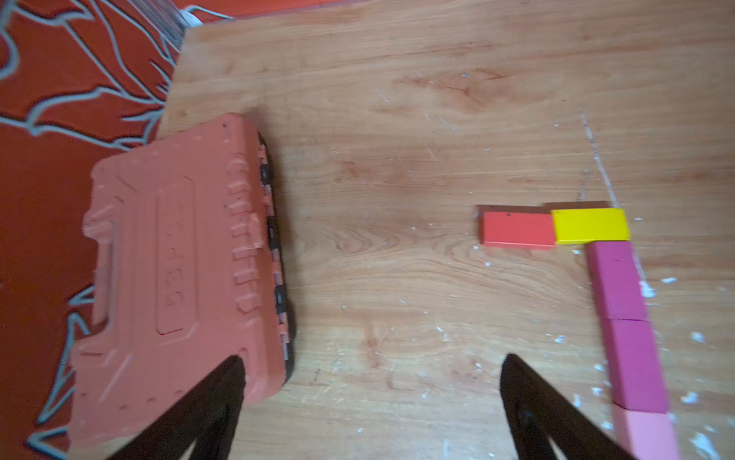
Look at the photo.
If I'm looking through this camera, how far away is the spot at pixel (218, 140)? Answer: 10.5 in.
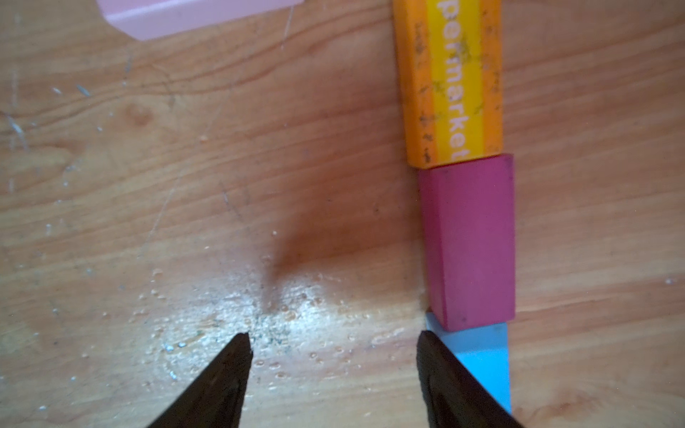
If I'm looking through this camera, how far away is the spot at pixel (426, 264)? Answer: 4.1 in.
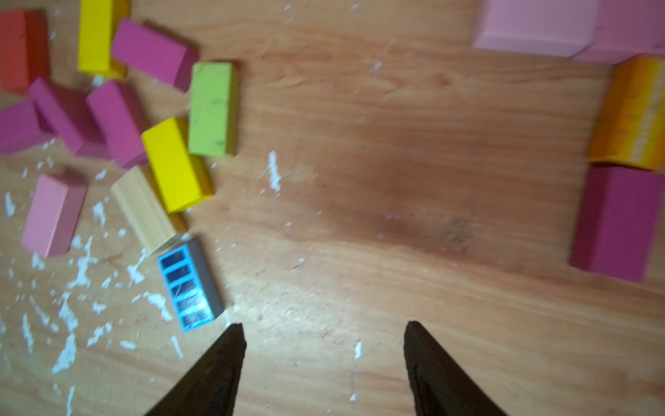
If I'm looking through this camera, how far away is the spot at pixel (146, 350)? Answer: 7.9 in.
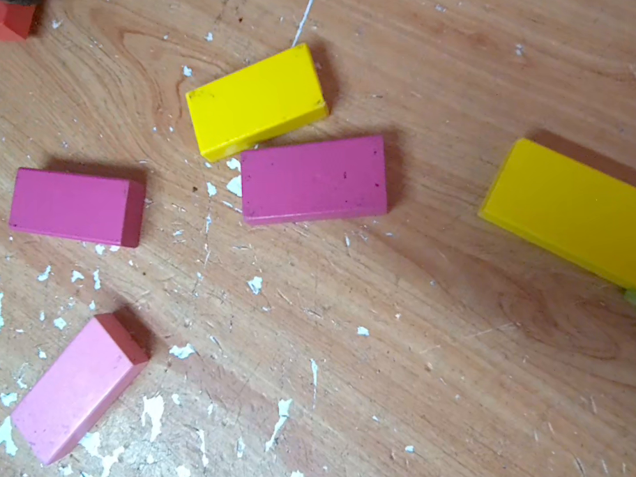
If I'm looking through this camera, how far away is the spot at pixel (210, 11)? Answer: 9.0 in.
